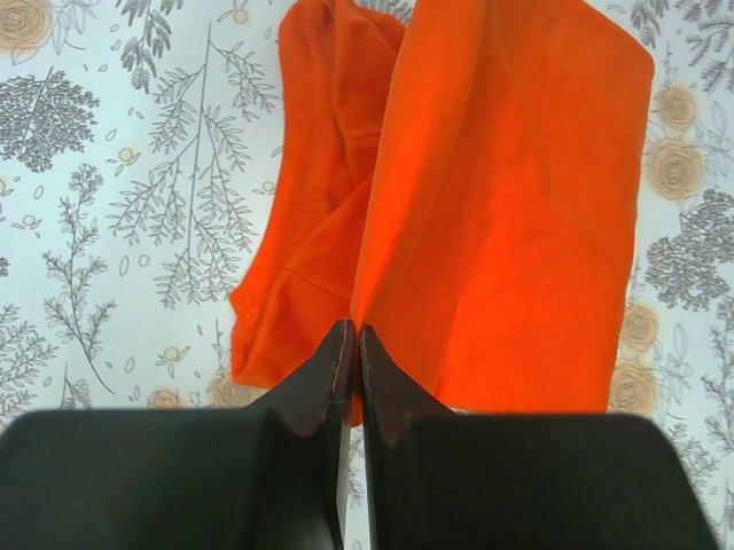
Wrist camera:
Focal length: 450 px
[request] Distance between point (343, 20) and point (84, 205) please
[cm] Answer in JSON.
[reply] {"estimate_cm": 18.2}
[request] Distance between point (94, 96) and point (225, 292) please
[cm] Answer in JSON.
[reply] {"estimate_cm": 13.7}
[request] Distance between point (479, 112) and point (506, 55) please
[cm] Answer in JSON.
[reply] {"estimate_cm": 3.7}
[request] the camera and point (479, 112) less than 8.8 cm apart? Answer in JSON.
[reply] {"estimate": false}
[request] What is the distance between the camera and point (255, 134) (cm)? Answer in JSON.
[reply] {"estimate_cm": 26.5}
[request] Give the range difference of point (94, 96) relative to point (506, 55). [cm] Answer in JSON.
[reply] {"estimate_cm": 4.2}
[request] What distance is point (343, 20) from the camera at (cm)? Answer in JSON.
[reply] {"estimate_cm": 25.6}
